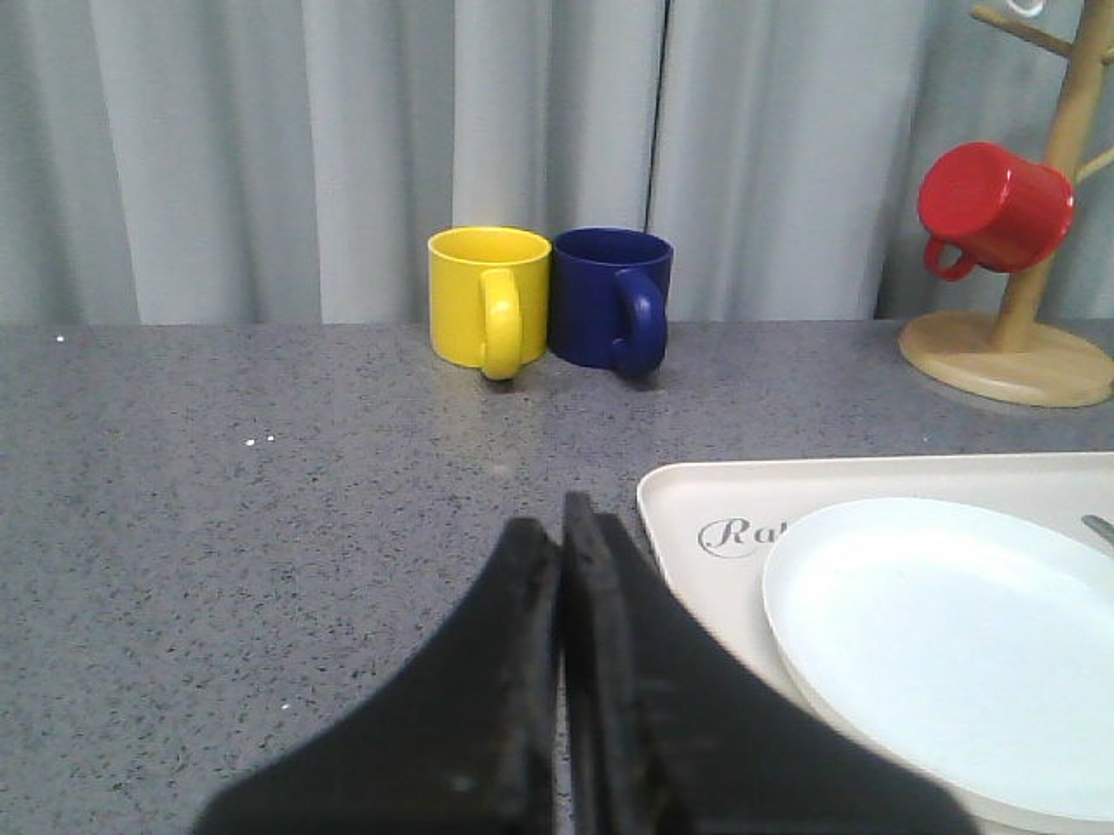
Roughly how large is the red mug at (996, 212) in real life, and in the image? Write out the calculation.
True size ≈ 8.6 cm
Edges: (987, 144), (1005, 271)
Size in the image = sqrt((1005 - 987)^2 + (271 - 144)^2) = 128 px
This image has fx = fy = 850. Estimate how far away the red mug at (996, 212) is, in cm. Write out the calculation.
Depth = focal length * true size / size in the image = 850 * 8.6 / 128 = 57.1 cm
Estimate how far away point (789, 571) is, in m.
0.40
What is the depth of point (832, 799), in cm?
5.9
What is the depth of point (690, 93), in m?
0.62
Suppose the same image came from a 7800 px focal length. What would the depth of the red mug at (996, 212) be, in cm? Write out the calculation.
Depth = focal length * true size / size in the image = 7800 * 8.6 / 128 = 524.1 cm
